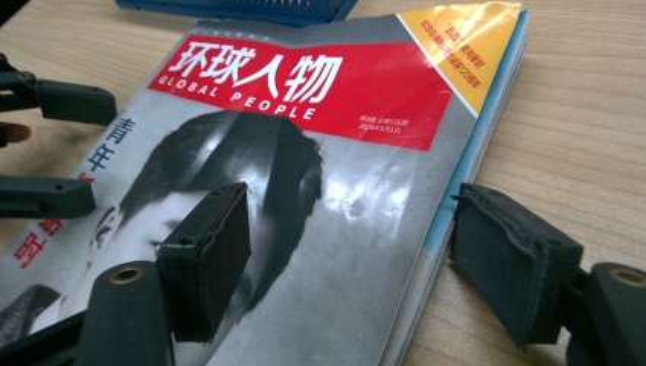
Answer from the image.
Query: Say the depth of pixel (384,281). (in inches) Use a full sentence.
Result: The depth of pixel (384,281) is 4.1 inches.
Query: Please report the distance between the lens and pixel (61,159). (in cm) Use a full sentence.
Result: The distance between the lens and pixel (61,159) is 22.8 centimeters.
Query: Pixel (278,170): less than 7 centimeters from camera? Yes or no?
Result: No
